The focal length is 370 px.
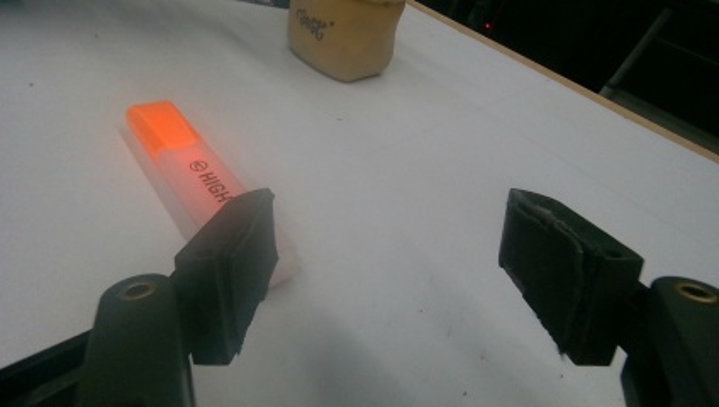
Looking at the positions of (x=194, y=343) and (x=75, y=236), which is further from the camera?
(x=75, y=236)

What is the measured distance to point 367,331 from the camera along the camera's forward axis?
0.14 meters

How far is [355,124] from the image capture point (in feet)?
0.77

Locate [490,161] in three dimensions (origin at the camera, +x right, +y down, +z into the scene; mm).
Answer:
(86, -27, 239)

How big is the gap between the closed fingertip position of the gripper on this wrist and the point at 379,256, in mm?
52

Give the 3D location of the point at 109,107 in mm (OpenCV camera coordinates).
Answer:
(-133, -51, 195)

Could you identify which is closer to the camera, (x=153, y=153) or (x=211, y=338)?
(x=211, y=338)

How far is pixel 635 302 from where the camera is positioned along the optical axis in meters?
0.07

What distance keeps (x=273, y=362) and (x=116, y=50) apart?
0.23m

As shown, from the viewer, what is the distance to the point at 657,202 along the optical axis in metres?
0.25

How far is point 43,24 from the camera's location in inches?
9.50

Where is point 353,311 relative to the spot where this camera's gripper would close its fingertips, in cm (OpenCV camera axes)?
(-1.1, 3.5, 2.8)

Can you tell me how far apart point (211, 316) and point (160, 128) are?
0.13m

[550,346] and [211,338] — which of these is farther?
[550,346]

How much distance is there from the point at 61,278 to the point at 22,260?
1.6 cm

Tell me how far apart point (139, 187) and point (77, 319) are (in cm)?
6.3

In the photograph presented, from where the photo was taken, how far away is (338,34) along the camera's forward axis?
252mm

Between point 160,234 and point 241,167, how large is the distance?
0.174ft

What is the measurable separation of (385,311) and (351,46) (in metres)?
0.19

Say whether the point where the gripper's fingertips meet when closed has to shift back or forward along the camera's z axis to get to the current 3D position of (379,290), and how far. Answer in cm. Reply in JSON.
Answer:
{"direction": "forward", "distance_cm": 3.7}

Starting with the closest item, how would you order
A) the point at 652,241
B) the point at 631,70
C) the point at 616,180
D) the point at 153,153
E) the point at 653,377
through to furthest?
the point at 653,377
the point at 153,153
the point at 652,241
the point at 616,180
the point at 631,70

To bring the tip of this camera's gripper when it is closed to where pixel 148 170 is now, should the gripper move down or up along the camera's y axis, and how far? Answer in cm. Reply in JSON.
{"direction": "up", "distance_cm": 2.2}

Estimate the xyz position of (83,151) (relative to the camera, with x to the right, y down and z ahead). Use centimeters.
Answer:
(-12.7, -2.4, 16.9)

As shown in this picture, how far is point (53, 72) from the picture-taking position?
20.7cm

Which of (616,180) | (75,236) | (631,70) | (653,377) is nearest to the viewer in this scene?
(653,377)

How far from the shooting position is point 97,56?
228mm

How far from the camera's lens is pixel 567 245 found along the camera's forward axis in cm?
7.3
